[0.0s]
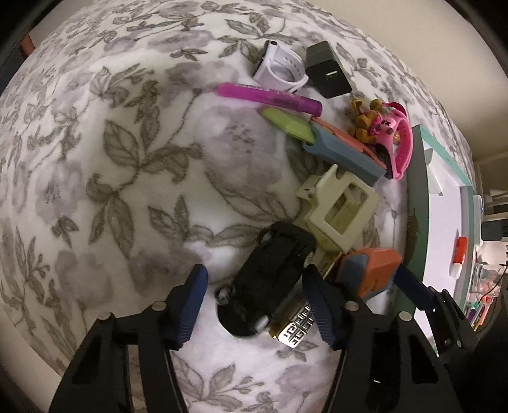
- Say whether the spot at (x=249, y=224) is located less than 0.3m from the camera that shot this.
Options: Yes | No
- Yes
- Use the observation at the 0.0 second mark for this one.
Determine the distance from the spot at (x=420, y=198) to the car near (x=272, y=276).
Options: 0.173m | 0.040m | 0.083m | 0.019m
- 0.173m
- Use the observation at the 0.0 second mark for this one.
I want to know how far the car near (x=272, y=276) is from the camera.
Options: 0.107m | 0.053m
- 0.107m
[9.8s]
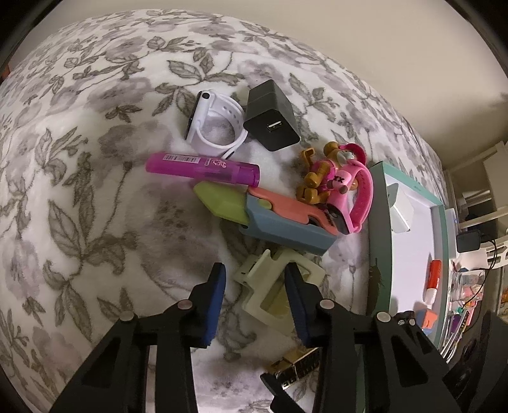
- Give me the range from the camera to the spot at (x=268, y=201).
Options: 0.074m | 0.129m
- 0.129m
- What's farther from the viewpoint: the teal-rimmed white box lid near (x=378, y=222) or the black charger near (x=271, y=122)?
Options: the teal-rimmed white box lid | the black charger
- the teal-rimmed white box lid
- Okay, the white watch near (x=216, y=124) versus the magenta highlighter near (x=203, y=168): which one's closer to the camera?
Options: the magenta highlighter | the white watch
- the magenta highlighter
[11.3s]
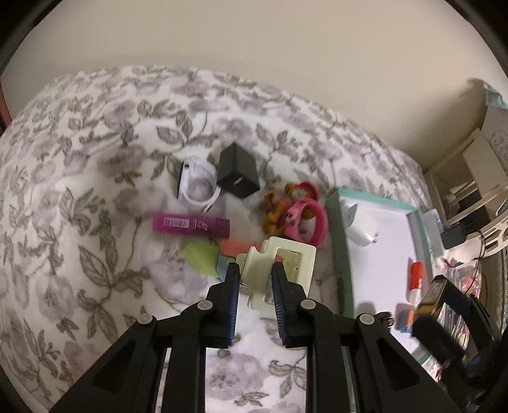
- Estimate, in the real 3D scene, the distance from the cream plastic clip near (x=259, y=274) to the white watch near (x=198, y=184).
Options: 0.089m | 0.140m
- 0.140m
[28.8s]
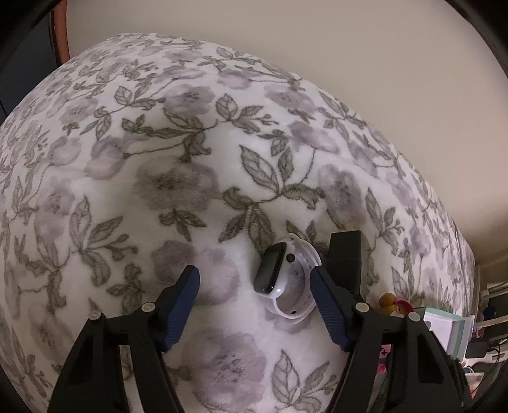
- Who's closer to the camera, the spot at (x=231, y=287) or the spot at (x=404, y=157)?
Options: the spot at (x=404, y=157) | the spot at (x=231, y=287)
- the spot at (x=231, y=287)
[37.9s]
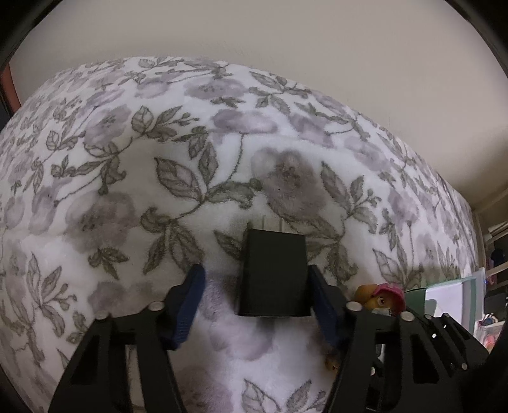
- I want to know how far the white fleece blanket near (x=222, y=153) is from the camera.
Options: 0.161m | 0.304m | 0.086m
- 0.161m
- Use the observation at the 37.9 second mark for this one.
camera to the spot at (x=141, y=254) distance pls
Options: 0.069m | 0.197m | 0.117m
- 0.117m
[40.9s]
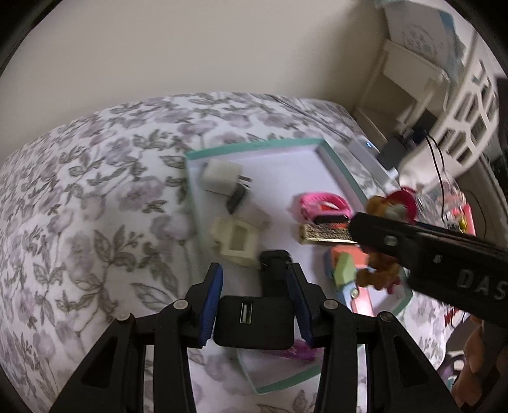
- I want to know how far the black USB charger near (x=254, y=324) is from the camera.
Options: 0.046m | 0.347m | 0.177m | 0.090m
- 0.090m
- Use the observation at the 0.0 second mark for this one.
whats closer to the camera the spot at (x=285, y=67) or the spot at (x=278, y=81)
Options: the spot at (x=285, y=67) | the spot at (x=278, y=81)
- the spot at (x=278, y=81)
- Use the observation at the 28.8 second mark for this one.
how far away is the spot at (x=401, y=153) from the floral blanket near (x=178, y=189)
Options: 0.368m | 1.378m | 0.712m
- 0.368m
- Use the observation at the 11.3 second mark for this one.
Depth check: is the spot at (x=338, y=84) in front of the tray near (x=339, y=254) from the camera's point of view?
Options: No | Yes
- No
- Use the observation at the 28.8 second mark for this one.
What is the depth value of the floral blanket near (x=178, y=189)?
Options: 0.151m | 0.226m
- 0.151m
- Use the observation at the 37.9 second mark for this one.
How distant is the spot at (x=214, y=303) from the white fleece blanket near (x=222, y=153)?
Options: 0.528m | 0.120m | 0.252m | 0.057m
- 0.120m
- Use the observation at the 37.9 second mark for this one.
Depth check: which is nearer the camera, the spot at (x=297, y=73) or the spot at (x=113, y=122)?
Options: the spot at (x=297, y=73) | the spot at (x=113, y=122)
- the spot at (x=113, y=122)
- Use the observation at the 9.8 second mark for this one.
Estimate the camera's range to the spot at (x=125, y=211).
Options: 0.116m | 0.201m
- 0.116m
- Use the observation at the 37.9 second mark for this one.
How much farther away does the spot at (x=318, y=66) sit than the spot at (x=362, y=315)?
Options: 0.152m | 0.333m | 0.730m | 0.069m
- 0.152m
